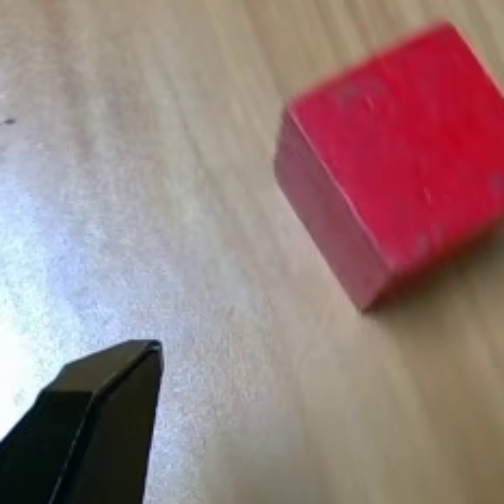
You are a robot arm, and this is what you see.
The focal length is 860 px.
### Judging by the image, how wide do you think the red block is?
5 centimeters

